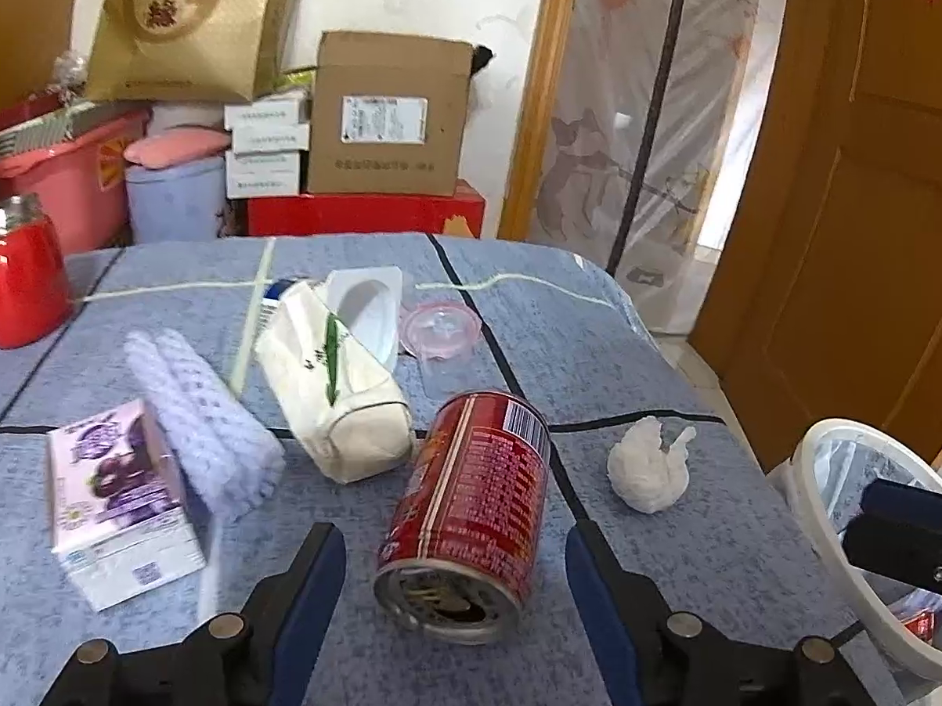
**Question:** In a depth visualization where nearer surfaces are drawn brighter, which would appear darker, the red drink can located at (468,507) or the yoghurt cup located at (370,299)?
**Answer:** the yoghurt cup

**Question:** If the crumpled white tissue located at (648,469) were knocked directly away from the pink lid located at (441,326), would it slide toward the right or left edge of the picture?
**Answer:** right

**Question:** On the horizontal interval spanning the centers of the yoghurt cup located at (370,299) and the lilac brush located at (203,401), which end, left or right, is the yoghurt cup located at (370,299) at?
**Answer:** right

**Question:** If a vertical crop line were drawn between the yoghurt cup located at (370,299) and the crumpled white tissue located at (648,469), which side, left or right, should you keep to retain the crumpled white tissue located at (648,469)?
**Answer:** right

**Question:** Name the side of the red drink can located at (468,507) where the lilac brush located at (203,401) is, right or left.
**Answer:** left

